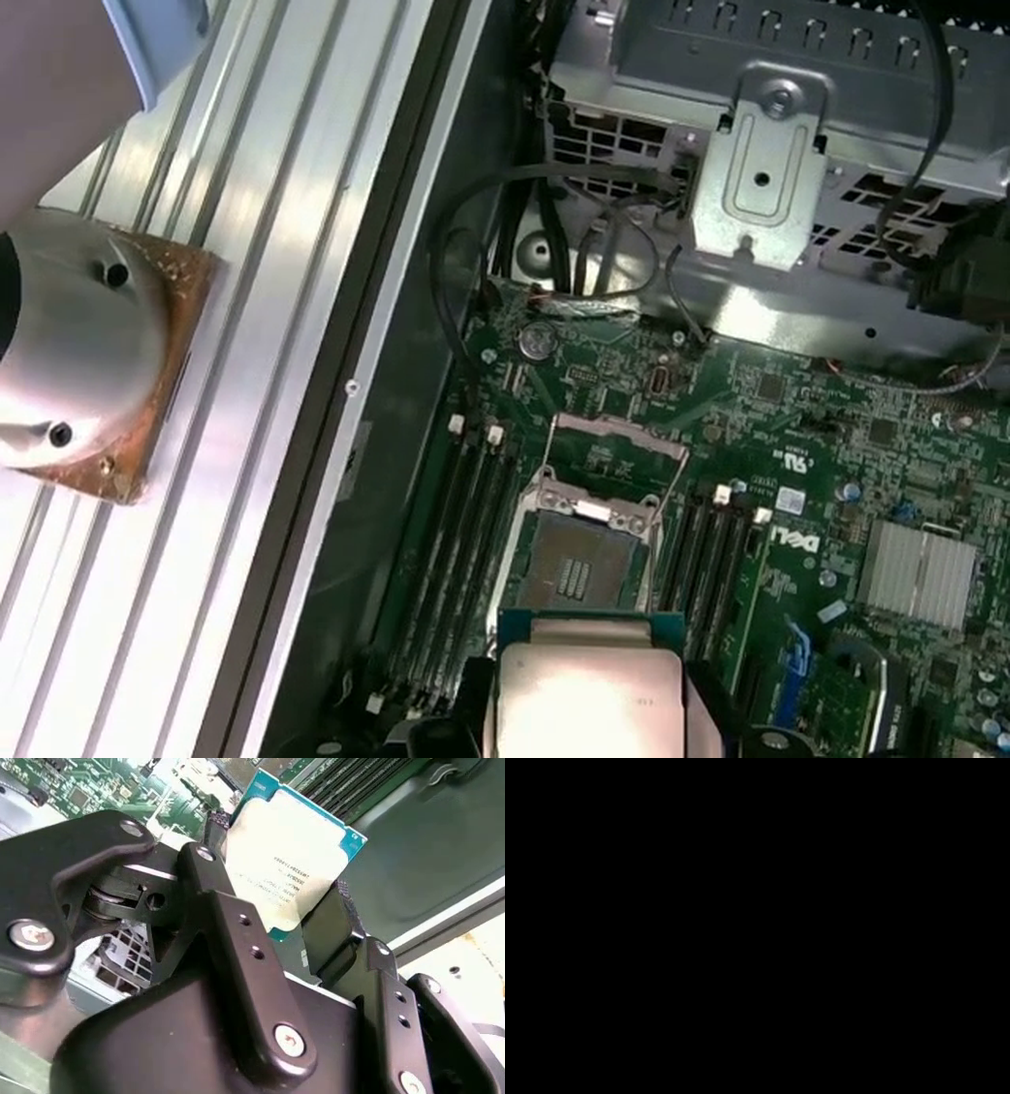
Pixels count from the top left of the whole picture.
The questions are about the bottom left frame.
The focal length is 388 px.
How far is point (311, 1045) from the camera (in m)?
0.064
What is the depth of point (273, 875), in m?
0.131
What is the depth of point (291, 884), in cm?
13.4
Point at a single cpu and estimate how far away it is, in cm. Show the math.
Location: (294, 845)
Opposite edges: (231, 818), (325, 892)
Apparent size = √((325 - 231)² + (892 - 818)²) = 120 px
True size ≈ 4.1 cm
Depth = focal length × true size / apparent size = 388 × 4.1 / 120 = 13.3 cm
